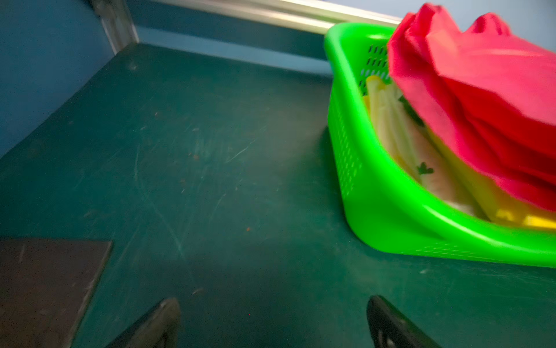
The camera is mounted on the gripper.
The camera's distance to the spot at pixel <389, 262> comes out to 172 mm.
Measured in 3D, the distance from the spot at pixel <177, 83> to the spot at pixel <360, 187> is 279 mm.
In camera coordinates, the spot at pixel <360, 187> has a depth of 148 mm.
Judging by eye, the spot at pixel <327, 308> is 147 mm from the camera.
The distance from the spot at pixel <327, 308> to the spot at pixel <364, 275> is 42 mm.
